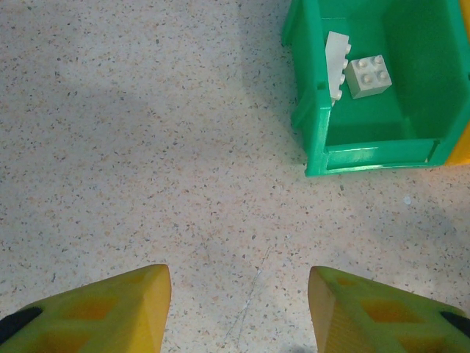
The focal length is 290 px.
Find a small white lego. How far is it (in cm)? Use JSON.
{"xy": [368, 76], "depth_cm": 26.5}
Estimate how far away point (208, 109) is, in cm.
27.8
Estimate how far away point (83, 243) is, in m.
0.25
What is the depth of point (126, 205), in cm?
25.9
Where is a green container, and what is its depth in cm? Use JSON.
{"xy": [410, 125], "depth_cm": 27.0}
